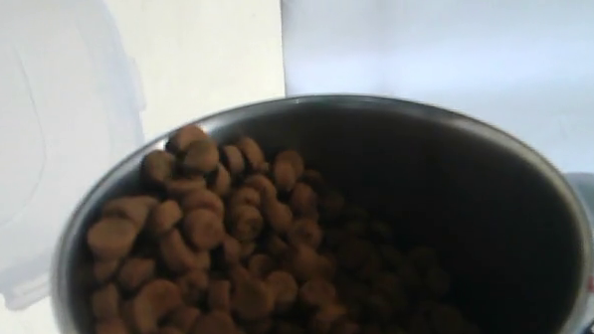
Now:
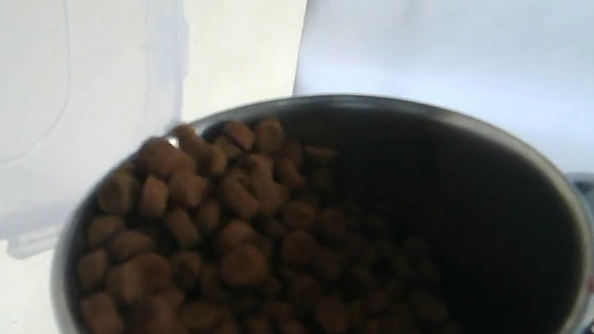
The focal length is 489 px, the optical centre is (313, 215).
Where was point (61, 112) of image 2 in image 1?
[49, 165]
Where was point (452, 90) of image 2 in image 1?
[441, 63]
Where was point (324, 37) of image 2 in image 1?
[304, 37]
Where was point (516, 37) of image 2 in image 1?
out of view
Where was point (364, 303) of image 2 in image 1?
moved
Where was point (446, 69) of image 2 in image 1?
[430, 42]
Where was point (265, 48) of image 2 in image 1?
[246, 61]
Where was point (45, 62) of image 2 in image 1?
[23, 120]
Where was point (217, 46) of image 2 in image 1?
[196, 69]
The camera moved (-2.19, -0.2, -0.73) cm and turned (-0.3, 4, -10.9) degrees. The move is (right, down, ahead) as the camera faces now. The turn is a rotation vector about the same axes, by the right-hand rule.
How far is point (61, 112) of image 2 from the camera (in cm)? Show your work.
Same point in image 1: (49, 165)
Lens distortion: small
Corrected for the turn = (49, 165) rotated by (0.3, -4, 10.9) degrees = (18, 106)
Parallax in x = 18 − 61 = -43 px
Pixels from centre = 18 − 313 = -295 px
Depth = (focal length × move right − pixels from centre × move ahead) / parallax = (489 × (-2.19) − (-295) × (-0.73)) / (-43) = (-1070.91 − 215.35) / (-43) = -1286.26 / (-43) = 29.9 cm
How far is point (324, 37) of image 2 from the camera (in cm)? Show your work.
Same point in image 1: (304, 37)
Lens distortion: small
Corrected for the turn = (304, 37) rotated by (0.3, -4, 10.9) degrees = (304, 32)
Parallax in x = 304 − 324 = -20 px
Pixels from centre = 304 − 313 = -9 px
Depth = (focal length × move right − pixels from centre × move ahead) / parallax = (489 × (-2.19) − (-9) × (-0.73)) / (-20) = (-1070.91 − 6.57) / (-20) = -1077.48 / (-20) = 53.9 cm
